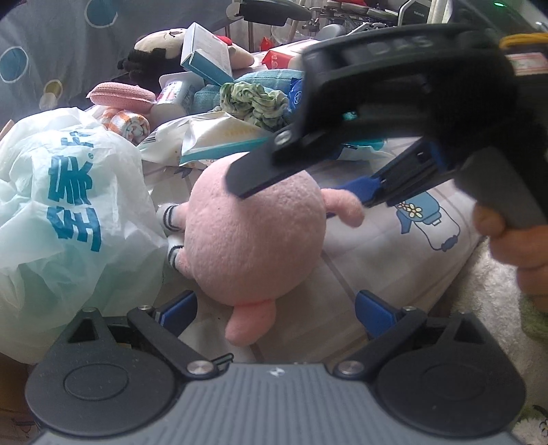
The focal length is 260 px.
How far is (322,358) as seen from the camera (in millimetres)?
146

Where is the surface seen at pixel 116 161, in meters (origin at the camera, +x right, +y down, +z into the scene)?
(-0.100, -0.044, 0.132)

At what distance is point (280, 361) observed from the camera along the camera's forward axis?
0.145m

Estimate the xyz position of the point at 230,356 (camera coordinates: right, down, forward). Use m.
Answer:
(-0.030, 0.079, 0.146)

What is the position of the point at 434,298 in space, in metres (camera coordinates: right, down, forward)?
(0.129, 0.055, 0.176)

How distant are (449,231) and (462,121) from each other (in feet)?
0.502

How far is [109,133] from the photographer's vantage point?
15.0cm

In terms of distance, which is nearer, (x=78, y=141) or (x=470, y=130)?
(x=470, y=130)

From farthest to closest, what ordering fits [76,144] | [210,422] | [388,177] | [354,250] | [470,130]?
[354,250], [388,177], [76,144], [470,130], [210,422]

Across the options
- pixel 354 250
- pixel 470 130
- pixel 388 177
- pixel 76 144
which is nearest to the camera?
pixel 470 130

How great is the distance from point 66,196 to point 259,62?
45.3 centimetres

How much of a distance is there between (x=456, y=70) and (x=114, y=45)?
1488 mm

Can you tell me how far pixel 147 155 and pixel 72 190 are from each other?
0.132 metres

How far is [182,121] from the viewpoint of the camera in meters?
0.203

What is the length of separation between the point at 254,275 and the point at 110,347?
77 millimetres

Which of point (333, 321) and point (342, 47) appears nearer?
point (342, 47)

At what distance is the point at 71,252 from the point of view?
3.34 inches

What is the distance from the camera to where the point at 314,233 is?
0.132 m

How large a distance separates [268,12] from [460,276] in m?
1.131

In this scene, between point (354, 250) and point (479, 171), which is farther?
point (354, 250)

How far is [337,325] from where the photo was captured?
0.158 metres

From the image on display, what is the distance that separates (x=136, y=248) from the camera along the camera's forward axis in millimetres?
129

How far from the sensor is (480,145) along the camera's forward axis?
3.09 inches
